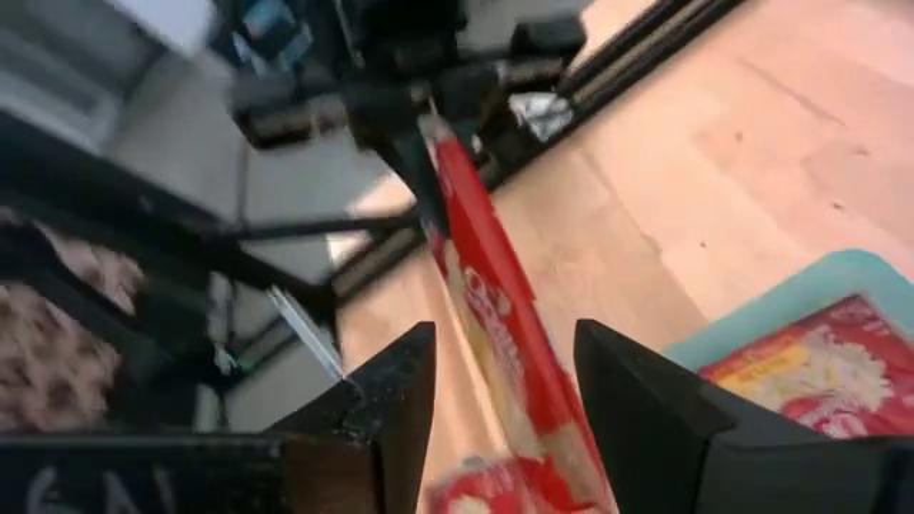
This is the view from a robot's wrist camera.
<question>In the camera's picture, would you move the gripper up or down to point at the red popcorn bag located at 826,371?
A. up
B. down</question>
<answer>B</answer>
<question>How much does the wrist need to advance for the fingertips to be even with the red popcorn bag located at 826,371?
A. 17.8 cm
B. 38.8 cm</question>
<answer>A</answer>
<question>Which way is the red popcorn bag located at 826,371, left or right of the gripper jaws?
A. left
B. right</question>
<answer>B</answer>
